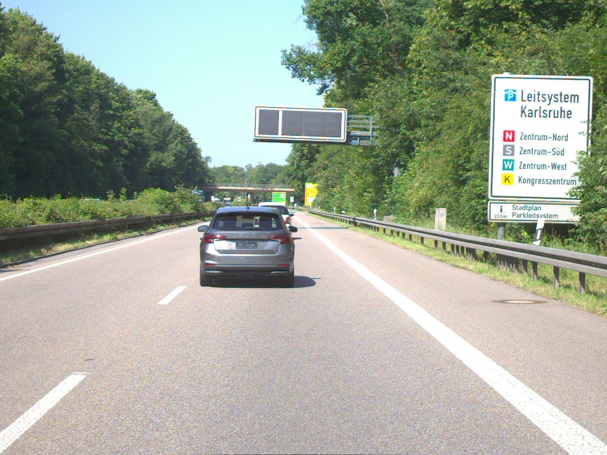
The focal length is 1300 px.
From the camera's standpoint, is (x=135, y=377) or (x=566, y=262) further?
(x=566, y=262)

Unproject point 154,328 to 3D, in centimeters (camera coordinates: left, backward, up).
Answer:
(174, -1526, -118)

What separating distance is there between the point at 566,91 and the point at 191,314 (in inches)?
661

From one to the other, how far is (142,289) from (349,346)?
9.03m

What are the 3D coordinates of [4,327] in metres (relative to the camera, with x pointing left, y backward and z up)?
(3.52, -15.31, -1.17)

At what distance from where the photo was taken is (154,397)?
10031mm

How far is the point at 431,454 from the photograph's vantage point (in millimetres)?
7855

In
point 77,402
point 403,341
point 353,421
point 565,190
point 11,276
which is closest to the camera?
point 353,421

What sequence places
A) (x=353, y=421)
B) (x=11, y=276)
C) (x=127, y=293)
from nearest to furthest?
(x=353, y=421)
(x=127, y=293)
(x=11, y=276)

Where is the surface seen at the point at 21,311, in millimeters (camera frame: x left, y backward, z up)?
(3807, -17534, -1127)

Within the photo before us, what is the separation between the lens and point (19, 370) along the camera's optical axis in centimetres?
1149

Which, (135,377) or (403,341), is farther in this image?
(403,341)

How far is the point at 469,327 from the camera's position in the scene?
1591 centimetres

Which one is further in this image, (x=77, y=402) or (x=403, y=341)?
(x=403, y=341)

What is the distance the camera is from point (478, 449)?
8.09 m

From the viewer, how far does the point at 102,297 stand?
19945mm

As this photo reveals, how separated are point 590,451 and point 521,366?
4.14m

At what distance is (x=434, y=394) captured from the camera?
33.8 feet

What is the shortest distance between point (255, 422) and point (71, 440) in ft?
4.49

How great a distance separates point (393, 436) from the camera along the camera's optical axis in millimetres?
8491

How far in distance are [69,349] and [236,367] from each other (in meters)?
2.17

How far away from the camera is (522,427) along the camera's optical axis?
8.82m

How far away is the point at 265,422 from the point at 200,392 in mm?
1552
